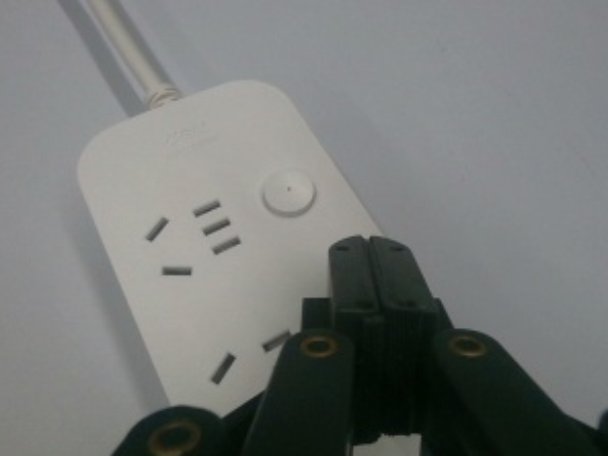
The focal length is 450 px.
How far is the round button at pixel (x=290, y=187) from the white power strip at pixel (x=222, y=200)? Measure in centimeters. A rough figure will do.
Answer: 2 centimeters.
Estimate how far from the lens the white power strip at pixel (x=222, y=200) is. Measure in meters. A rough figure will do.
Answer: 0.13 meters.
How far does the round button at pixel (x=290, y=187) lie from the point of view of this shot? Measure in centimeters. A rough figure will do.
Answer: 13 centimeters.
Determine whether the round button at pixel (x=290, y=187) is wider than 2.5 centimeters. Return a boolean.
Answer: False
